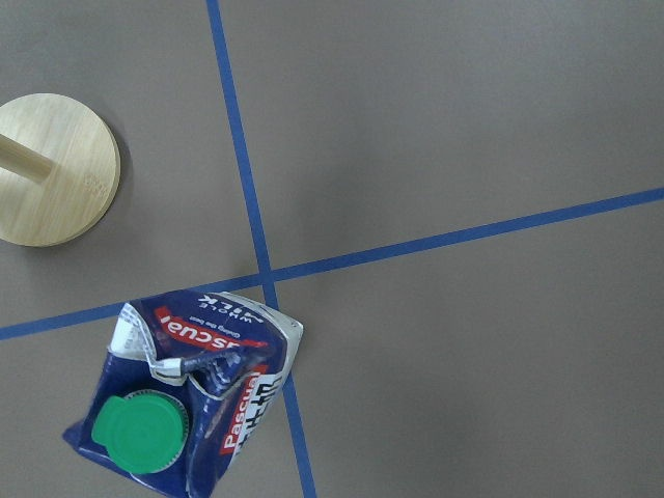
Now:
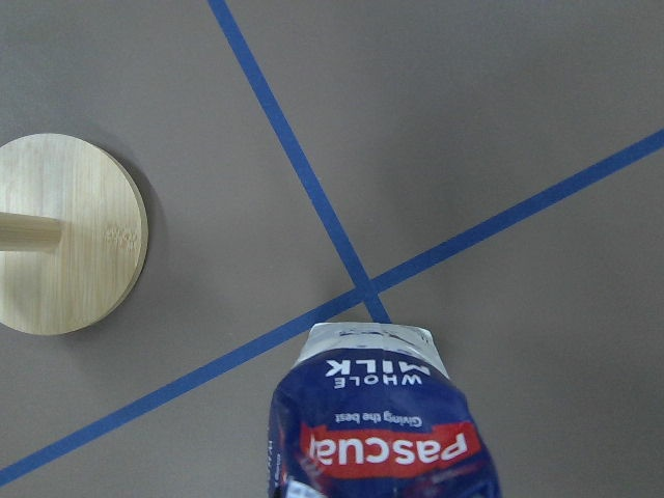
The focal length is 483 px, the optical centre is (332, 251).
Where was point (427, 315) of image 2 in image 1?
[304, 310]
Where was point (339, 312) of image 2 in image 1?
[242, 288]
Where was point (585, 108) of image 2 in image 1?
[457, 192]
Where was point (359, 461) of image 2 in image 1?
[191, 337]
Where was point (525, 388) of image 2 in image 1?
[361, 381]
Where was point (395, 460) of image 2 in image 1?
[211, 344]
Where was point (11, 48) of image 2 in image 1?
[58, 26]
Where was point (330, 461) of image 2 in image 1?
[174, 331]
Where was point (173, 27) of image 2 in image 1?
[183, 49]
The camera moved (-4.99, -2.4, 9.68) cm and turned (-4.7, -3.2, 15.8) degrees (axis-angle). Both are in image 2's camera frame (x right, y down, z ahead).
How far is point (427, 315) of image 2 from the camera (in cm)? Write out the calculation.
Same point in image 1: (304, 310)
Lens distortion: small
Corrected for the turn = (304, 310) rotated by (4.7, 3.2, -15.8) degrees = (342, 272)
Disparity in x = 342 - 427 = -85 px
Pixels from centre = 342 - 332 = 10 px
Depth = (focal length × move right - pixels from centre × move ahead) / disparity = (483 × (-4.99) - 10 × 9.68) / (-85) = (-2410.17 - 96.8) / (-85) = -2506.97 / (-85) = 29.5 cm
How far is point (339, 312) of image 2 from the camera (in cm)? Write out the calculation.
Same point in image 1: (242, 288)
Lens distortion: small
Corrected for the turn = (242, 288) rotated by (4.7, 3.2, -15.8) degrees = (278, 268)
Disparity in x = 278 - 339 = -61 px
Pixels from centre = 278 - 332 = -54 px
Depth = (focal length × move right - pixels from centre × move ahead) / disparity = (483 × (-4.99) - (-54) × 9.68) / (-61) = (-2410.17 - (-522.72)) / (-61) = -1887.45 / (-61) = 30.9 cm
